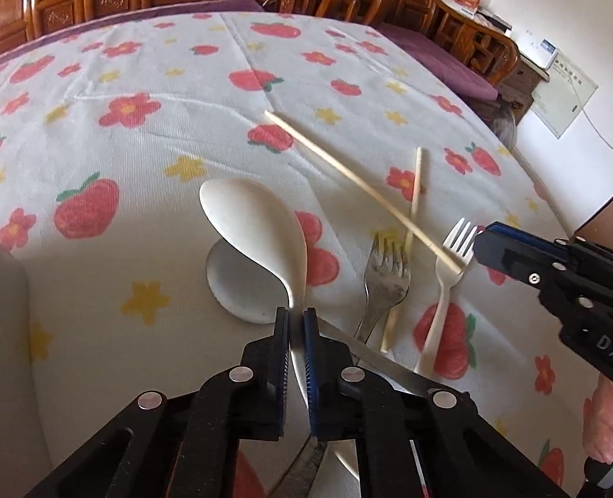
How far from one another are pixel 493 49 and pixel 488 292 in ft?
4.096

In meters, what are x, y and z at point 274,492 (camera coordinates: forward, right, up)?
(0.099, -0.013, -0.110)

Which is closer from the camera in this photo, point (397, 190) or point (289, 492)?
point (289, 492)

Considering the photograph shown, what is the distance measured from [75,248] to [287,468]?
0.532 feet

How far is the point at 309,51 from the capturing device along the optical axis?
32.7cm

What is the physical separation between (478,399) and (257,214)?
0.551 ft

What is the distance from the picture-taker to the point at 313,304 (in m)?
0.153

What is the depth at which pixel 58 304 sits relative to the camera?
0.375 feet

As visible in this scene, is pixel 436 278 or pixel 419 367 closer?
pixel 419 367

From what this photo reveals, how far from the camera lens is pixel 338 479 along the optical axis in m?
0.108

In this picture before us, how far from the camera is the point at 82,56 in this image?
0.787ft

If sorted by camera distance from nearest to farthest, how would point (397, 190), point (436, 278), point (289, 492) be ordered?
point (289, 492) < point (436, 278) < point (397, 190)

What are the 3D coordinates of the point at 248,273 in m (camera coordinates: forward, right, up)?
(0.137, -0.027, -0.012)

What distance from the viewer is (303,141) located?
216 millimetres

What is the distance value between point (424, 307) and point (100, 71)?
384 mm

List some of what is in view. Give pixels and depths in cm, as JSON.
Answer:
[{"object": "white plastic fork", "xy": [443, 282], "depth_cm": 17.8}, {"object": "cream plastic spoon", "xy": [256, 224], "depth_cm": 10.9}, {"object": "steel fork", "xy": [381, 282], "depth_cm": 16.6}]

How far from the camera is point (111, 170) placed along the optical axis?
0.165 metres

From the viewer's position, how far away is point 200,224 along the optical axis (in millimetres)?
161
